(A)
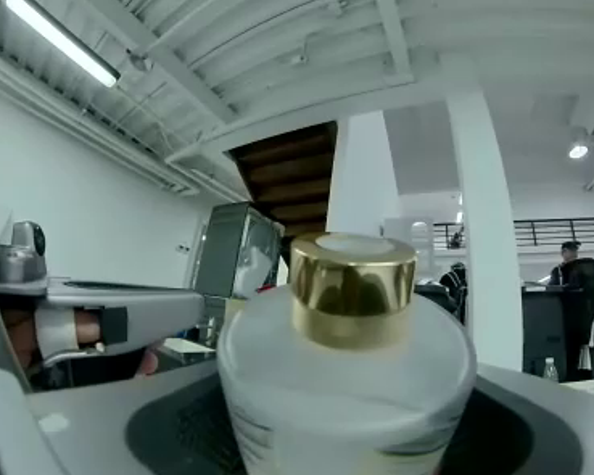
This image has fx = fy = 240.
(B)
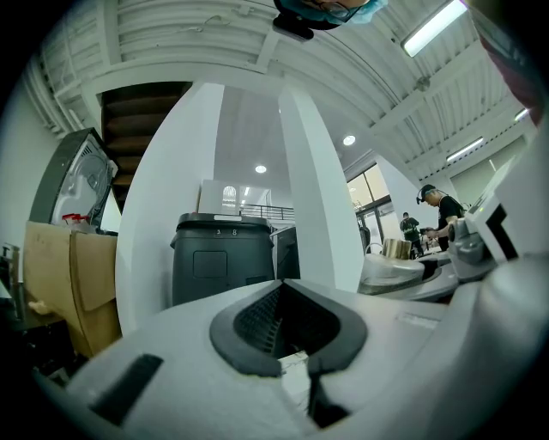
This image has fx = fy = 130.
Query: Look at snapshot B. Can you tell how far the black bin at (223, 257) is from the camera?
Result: 0.58 m
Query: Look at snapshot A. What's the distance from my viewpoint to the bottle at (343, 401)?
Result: 0.05 m
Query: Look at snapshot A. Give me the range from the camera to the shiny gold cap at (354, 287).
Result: 0.05 m
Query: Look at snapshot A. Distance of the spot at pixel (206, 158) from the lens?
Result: 2.90 m
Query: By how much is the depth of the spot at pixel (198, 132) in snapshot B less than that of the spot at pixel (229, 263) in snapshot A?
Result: 0.94 m
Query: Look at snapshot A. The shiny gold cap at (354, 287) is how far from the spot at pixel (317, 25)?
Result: 1.95 m
